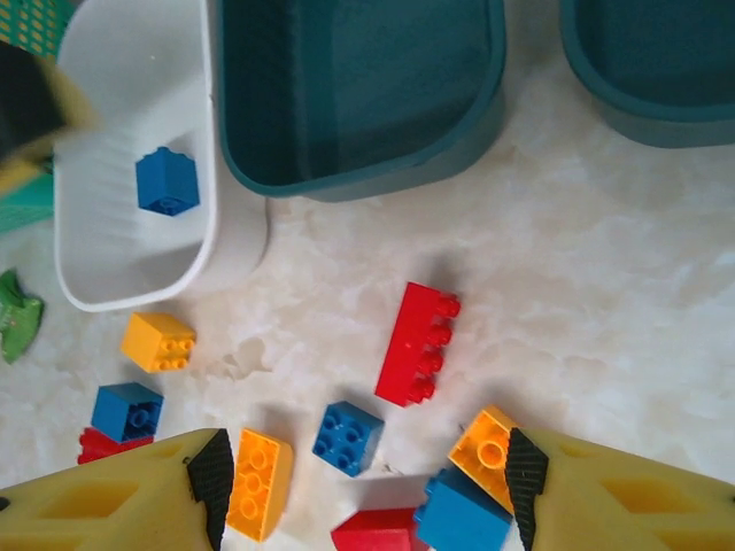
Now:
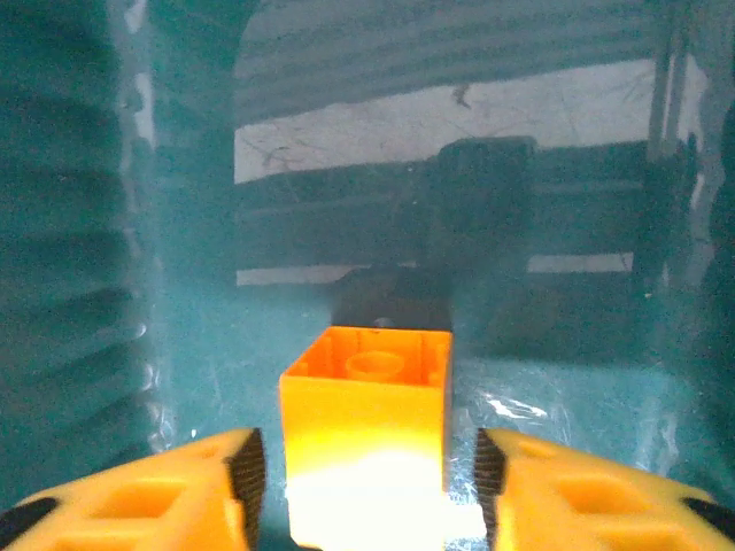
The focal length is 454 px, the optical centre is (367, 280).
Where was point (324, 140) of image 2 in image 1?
out of view
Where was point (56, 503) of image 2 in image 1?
on the gripper
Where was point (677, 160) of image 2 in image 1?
out of view
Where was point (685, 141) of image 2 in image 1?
out of view
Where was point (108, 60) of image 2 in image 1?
out of view
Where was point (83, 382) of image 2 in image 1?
[273, 70]
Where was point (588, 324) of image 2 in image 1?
out of view
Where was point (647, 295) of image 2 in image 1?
out of view
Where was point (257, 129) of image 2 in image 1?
out of view
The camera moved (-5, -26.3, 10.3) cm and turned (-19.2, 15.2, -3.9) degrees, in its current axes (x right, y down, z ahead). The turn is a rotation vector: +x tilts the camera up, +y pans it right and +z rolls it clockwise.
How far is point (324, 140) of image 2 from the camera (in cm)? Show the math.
Same point in image 1: out of view, so can't triangulate
Depth: about 10.9 cm
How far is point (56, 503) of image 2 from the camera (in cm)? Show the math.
Same point in image 1: it moves with the camera, so can't triangulate
Depth: about 6.2 cm
